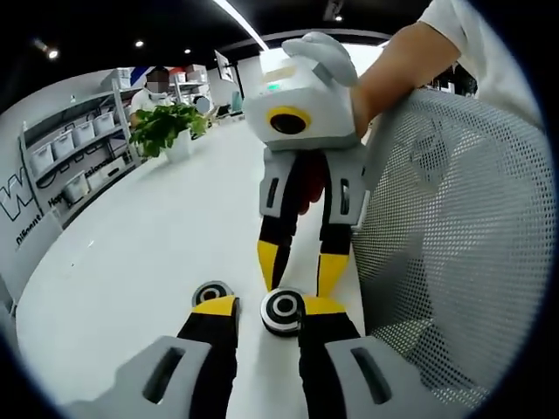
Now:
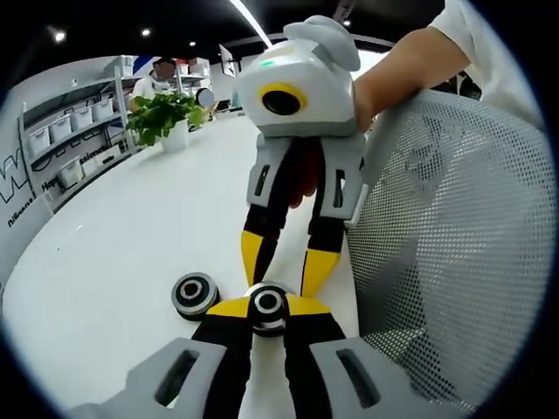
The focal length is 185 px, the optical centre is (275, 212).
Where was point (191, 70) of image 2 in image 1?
[189, 77]
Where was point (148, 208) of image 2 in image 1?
[160, 219]
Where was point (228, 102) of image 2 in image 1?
[228, 107]
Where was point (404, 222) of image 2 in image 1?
[409, 217]
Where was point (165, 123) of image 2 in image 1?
[168, 134]
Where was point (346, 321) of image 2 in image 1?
[356, 317]
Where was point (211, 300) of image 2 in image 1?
hidden
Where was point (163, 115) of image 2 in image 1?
[166, 126]
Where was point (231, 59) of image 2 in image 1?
[227, 64]
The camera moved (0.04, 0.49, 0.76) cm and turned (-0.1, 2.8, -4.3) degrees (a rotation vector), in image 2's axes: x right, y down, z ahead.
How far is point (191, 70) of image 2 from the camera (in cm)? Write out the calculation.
In image 1: (189, 77)
Lens distortion: too large to triangulate
Depth ≈ 284.2 cm
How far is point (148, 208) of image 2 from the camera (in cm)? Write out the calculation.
In image 1: (160, 219)
Lens distortion: too large to triangulate
Depth ≈ 29.6 cm
